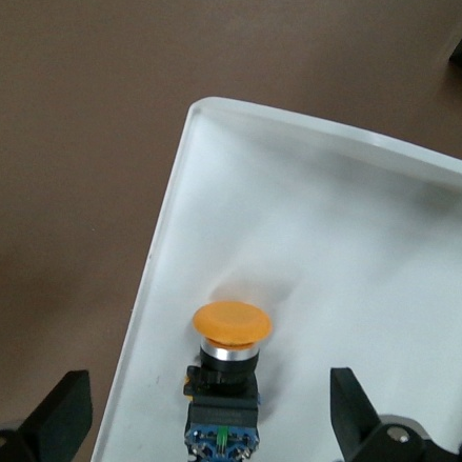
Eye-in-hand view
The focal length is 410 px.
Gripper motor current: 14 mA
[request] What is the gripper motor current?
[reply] The gripper motor current is 14 mA.
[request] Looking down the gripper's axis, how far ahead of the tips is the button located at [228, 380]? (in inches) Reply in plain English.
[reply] 1.6 inches ahead.
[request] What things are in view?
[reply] A push button with an orange cap, a white tray, a brown surface and black gripper fingers are in view.
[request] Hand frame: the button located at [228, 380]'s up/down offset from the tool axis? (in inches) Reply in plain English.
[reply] 0.9 inches down in the tool frame.
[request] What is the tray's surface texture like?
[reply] Smooth and plain
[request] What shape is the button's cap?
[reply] The cap is round and domed, like a mushroom.
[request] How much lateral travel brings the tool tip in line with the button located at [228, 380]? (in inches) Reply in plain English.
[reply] Estimate: 0.3 inches to the right.
